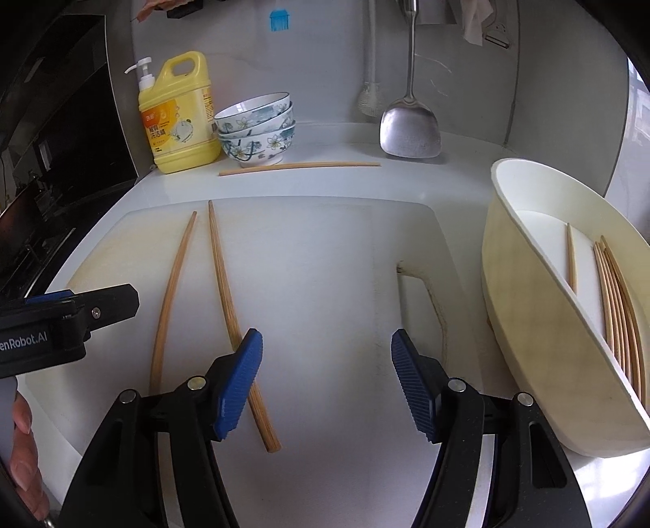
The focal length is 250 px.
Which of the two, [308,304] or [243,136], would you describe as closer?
[308,304]

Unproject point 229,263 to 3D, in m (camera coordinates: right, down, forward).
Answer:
(-0.073, -0.010, 0.178)

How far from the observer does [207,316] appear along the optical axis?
0.146 m

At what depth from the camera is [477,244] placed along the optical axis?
20.4 cm

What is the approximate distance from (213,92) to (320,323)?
18.58 inches

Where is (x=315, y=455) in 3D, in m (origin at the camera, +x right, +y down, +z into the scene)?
(-0.005, 0.082, 0.093)

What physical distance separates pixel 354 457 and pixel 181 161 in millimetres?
486

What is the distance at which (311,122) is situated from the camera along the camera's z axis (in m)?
0.392

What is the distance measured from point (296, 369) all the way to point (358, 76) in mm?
443

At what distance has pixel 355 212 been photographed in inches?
8.66

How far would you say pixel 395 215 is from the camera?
0.218 metres

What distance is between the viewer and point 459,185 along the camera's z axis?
291 mm

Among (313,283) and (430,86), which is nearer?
(313,283)

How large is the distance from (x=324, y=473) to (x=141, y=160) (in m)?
0.607

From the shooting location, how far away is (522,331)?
0.097 meters

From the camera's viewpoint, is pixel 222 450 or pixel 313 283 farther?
pixel 313 283

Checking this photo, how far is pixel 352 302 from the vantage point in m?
0.153
